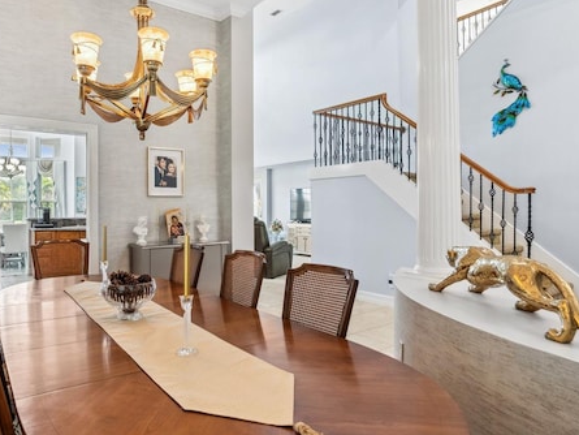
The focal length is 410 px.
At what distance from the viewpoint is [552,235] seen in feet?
17.0

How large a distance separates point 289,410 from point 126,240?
358 cm

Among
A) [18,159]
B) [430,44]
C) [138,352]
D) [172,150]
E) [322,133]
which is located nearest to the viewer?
[138,352]

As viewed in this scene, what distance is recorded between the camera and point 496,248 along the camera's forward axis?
5.12 meters

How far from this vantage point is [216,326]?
5.84ft

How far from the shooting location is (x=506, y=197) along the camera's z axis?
564cm

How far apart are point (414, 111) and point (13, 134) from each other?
588 centimetres

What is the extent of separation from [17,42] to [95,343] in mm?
3345

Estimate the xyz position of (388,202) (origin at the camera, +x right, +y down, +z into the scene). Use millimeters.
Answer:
(1244, -193, 5425)

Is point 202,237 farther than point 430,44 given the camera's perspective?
Yes

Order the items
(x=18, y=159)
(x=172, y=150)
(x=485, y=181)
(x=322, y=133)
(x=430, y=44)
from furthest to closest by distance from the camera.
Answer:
(x=322, y=133), (x=485, y=181), (x=172, y=150), (x=18, y=159), (x=430, y=44)

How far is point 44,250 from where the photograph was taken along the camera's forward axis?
10.4ft

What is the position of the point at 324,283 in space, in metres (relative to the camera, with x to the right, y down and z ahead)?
(0.15, 0.30, 1.92)

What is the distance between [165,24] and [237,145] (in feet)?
5.05

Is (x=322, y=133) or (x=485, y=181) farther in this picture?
(x=322, y=133)

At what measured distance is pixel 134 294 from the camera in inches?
70.7

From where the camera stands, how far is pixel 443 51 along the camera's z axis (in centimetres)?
278

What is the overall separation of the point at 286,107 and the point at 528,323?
9.22 m

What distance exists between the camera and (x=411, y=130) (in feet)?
22.6

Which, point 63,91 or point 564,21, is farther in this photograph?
point 564,21

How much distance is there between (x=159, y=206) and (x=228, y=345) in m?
3.19

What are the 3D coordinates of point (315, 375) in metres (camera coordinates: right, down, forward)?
(0.08, 0.49, 1.29)

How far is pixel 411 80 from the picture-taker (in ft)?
23.5
